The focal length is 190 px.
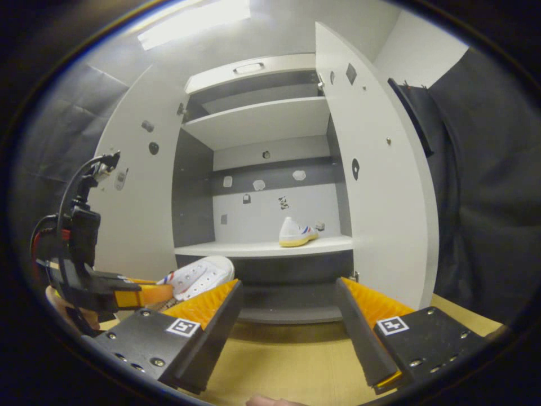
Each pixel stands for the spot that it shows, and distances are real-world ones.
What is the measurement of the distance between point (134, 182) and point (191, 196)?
0.923 feet

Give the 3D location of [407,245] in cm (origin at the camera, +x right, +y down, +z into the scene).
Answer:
(13.8, 4.8, 14.1)

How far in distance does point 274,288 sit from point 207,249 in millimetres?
280

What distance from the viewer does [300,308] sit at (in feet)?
1.29

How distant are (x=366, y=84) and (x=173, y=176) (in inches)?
21.63

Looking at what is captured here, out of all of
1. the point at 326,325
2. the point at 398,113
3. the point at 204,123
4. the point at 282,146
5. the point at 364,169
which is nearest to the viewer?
the point at 398,113

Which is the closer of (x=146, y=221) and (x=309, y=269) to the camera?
(x=146, y=221)

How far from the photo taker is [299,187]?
691 mm

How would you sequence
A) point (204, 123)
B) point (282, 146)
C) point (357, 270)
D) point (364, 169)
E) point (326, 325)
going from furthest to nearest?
point (282, 146), point (204, 123), point (326, 325), point (357, 270), point (364, 169)

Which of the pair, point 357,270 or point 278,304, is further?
point 278,304

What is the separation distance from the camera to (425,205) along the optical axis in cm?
11.0

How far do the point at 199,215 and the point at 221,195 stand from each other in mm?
153

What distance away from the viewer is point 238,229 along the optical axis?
72.2cm

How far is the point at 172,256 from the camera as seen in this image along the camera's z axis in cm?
42.8

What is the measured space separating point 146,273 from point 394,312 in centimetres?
45.3

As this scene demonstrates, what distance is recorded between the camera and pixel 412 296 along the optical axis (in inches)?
4.57

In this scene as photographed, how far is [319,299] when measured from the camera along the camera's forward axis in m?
0.43

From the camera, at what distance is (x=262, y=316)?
0.37 metres

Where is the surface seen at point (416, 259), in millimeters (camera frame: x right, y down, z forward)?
(136, 61, 121)

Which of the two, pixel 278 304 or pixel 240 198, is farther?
pixel 240 198

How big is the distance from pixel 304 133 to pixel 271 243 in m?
0.51

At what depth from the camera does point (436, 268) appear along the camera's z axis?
0.329 ft

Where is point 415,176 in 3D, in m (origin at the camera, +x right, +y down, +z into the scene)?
(0.126, -0.028, 0.121)
